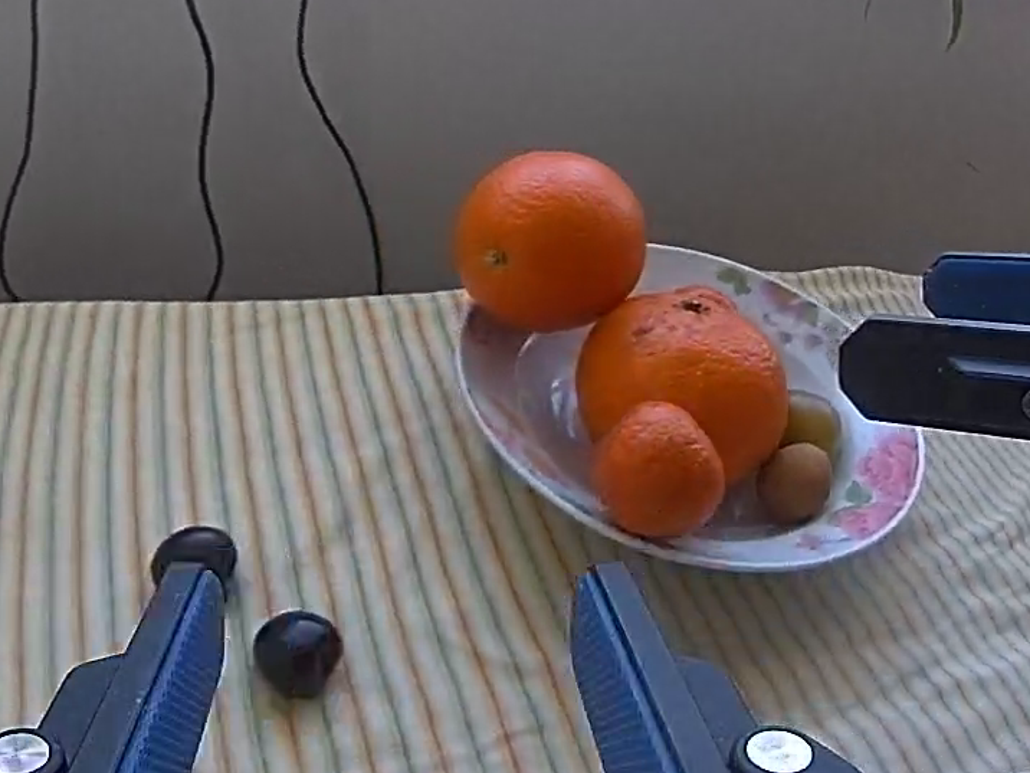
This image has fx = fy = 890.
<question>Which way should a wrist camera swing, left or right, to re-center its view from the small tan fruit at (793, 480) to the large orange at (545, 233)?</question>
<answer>left</answer>
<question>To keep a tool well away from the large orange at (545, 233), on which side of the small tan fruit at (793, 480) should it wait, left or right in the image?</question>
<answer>right</answer>
